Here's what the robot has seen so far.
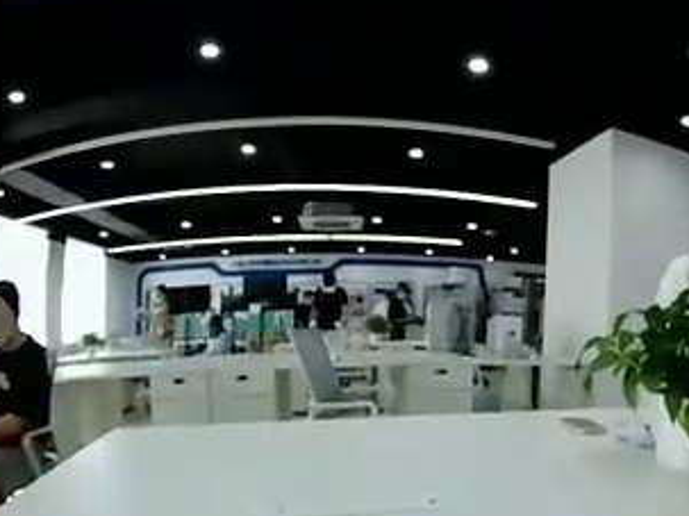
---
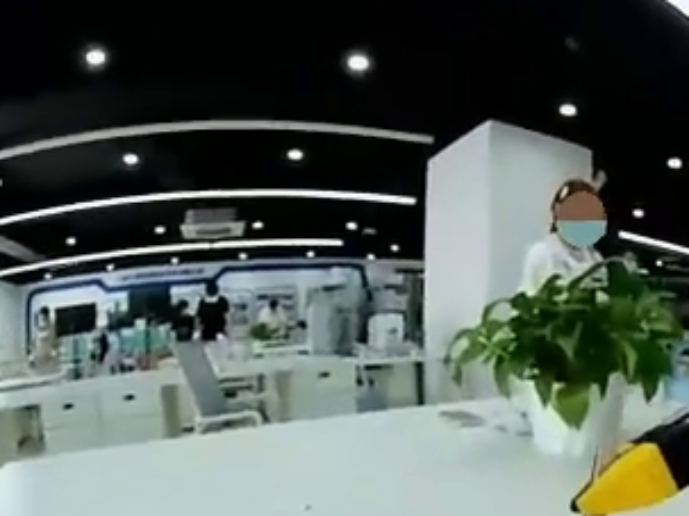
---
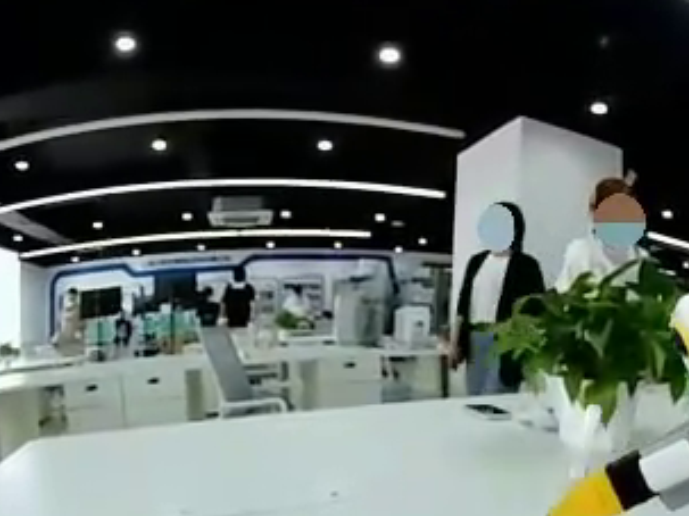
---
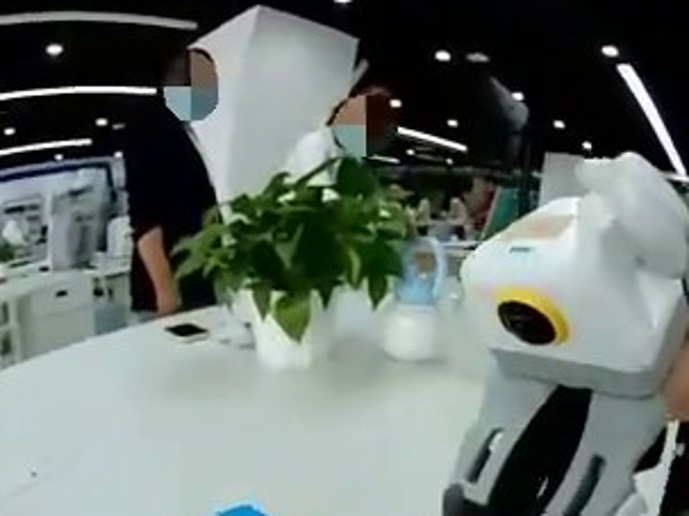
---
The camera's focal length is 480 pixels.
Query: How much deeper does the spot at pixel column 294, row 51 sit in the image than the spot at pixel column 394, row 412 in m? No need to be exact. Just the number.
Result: 2.7
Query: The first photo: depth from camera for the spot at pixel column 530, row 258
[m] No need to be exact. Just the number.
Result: 5.3
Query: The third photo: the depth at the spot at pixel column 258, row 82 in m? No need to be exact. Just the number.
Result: 3.5
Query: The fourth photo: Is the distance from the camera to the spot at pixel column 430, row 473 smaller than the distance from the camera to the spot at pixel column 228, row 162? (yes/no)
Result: yes
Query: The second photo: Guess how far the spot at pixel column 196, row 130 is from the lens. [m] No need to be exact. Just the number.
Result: 4.0
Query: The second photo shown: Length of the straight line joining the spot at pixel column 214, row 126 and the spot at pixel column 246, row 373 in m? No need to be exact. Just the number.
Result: 2.2
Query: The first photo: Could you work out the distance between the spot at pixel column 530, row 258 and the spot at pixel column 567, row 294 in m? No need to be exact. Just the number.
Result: 2.0
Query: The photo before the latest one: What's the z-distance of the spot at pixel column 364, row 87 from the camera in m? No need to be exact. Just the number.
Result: 3.5
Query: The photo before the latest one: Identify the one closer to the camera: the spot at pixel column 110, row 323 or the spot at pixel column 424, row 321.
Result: spot at pixel column 424, row 321
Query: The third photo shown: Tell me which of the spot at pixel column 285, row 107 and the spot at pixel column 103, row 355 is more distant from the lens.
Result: spot at pixel column 103, row 355
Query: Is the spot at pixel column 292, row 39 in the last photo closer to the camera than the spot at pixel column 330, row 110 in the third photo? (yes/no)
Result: yes
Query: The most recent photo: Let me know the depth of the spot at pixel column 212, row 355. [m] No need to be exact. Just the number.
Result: 0.9
